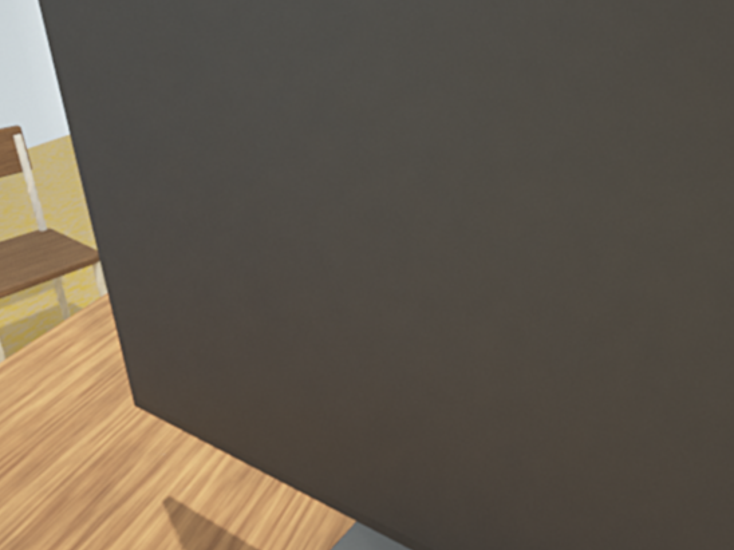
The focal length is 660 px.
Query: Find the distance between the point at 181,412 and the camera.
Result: I'd estimate 53.3cm.
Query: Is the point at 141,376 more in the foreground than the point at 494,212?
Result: No
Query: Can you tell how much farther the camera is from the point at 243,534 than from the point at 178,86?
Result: It's 15.9cm farther away.
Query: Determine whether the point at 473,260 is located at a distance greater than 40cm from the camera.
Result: No
